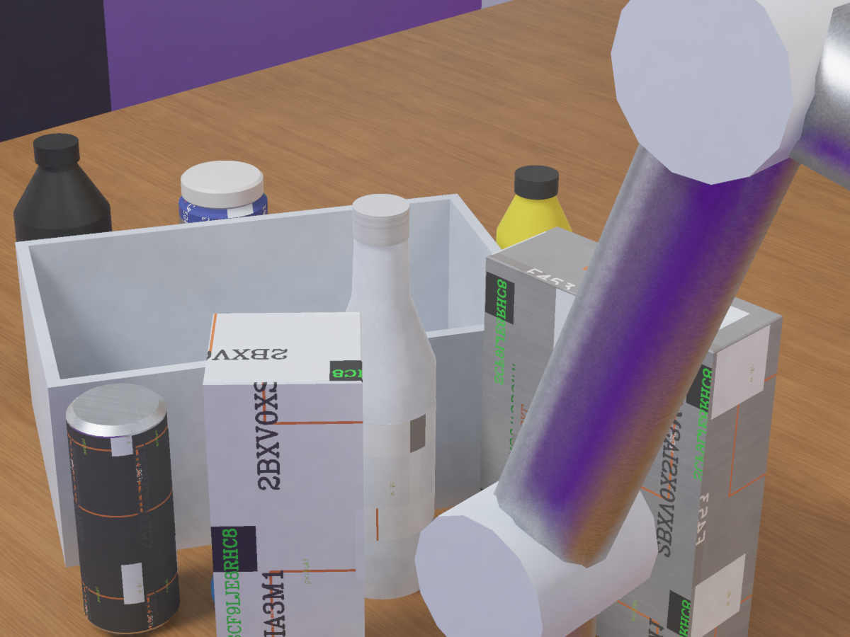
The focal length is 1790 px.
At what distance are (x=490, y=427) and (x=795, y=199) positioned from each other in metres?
0.629

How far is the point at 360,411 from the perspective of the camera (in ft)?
2.729

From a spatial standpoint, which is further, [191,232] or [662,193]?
[191,232]

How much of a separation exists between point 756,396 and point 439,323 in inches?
15.76

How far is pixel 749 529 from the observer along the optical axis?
3.104ft

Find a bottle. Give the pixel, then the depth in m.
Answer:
(392, 398), 0.960 m

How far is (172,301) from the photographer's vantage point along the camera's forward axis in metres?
1.203

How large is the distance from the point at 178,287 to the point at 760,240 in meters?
0.632

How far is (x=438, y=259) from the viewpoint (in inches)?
49.11

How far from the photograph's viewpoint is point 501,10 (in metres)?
2.008

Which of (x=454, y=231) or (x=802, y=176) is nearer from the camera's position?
(x=454, y=231)

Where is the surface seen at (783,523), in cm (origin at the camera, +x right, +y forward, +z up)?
(21.8, 109.2, -12.5)

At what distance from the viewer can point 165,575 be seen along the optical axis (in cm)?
97.8

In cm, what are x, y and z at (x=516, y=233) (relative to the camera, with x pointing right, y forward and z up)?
(6.2, 121.5, 5.7)

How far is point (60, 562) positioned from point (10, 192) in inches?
22.36

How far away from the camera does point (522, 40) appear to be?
1.915 m

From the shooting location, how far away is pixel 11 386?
1.235 meters

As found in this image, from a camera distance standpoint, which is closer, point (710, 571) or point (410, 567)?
point (710, 571)
